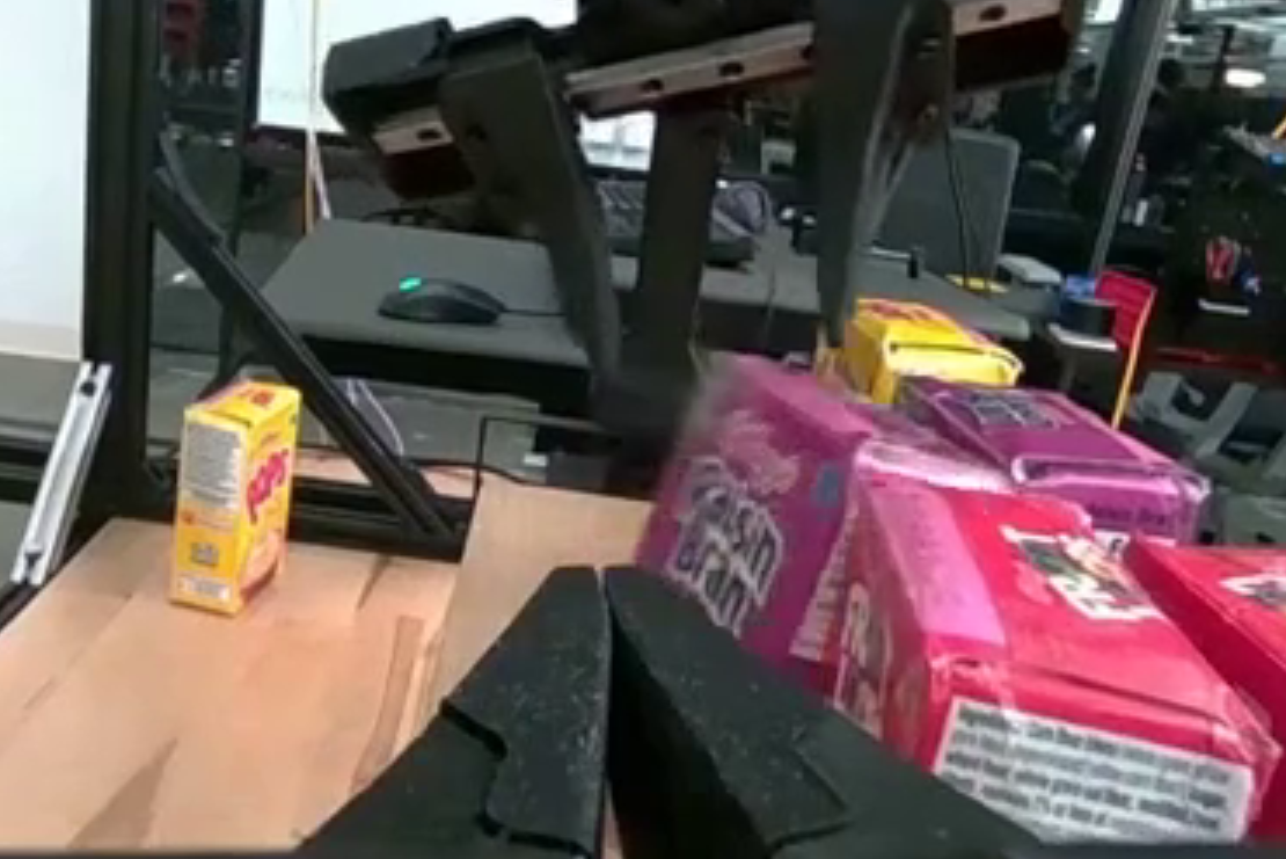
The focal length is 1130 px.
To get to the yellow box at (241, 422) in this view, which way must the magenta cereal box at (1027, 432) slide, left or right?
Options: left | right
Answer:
left
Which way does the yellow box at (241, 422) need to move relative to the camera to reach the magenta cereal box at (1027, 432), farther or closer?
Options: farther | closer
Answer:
closer
